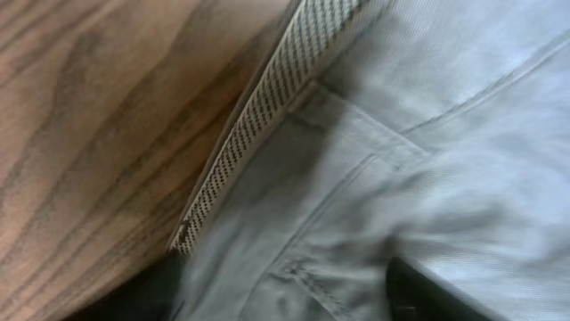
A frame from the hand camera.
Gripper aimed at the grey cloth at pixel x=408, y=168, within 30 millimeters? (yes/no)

No

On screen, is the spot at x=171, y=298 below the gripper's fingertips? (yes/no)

Yes

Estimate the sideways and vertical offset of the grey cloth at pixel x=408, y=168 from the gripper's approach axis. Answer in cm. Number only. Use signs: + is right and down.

(4.7, -2.3)

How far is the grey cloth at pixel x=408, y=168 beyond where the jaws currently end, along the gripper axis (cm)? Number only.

2.5

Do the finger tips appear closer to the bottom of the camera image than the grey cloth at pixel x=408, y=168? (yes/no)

Yes

